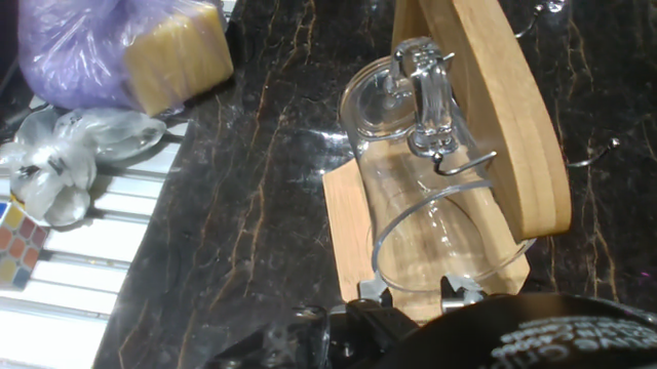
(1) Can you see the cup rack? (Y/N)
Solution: Y
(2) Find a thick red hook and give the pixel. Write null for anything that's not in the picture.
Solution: null
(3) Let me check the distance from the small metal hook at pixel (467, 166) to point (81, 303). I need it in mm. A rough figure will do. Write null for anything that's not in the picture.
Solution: It's about 333 millimetres.
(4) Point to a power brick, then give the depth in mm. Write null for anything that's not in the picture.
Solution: null
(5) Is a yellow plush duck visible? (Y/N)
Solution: N
